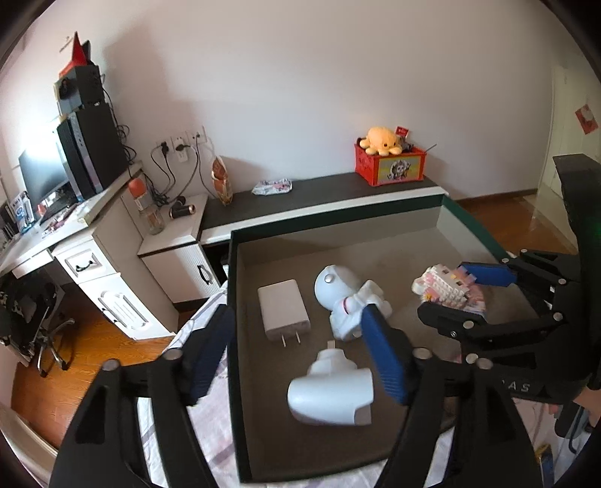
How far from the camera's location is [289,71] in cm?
82.3

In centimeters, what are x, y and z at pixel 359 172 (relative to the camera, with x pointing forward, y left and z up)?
(115.3, -34.0, 39.7)

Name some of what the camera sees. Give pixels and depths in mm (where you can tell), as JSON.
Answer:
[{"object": "white desk", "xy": [94, 263]}, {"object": "white charger", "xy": [284, 310], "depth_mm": 199}, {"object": "white-and-pink brick cat", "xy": [447, 289], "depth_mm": 135}, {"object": "low dark shelf", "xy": [323, 195], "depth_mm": 1020}, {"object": "patterned bedsheet", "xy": [210, 443]}, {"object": "green-rimmed box", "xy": [232, 300]}]

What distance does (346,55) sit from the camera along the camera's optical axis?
0.796 metres

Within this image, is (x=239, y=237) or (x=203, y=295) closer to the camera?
(x=239, y=237)

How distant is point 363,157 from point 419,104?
1.683 feet

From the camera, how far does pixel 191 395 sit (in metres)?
0.061

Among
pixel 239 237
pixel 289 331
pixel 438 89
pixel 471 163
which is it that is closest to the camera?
pixel 289 331

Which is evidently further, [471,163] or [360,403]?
[471,163]

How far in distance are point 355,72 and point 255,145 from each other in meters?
0.618

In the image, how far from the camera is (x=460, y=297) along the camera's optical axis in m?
0.130

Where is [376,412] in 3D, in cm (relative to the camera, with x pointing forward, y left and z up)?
(13.7, -6.3, -12.7)

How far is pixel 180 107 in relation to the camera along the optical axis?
82.0cm

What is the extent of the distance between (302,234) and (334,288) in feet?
0.311

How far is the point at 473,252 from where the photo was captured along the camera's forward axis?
221mm

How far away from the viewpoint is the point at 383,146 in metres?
0.928

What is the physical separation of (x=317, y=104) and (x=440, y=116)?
0.790 meters

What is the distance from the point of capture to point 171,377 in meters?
0.061
